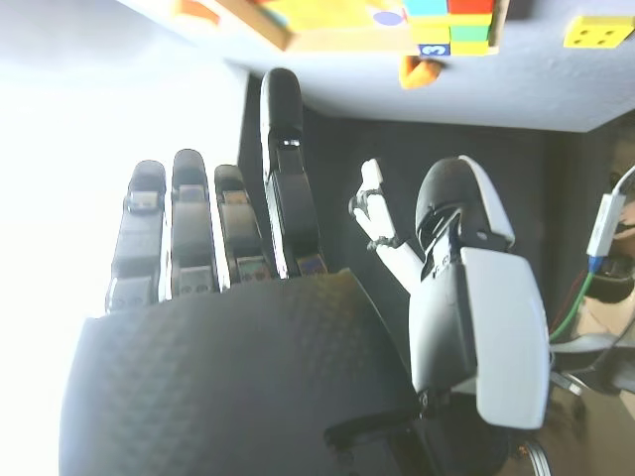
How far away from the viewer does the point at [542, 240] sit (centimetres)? 89.6
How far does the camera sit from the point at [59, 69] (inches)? 13.8
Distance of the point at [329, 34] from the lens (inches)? 12.9
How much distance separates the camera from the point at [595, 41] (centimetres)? 26.5
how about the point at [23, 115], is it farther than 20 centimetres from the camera Yes.
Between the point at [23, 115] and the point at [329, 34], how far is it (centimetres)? 36.2
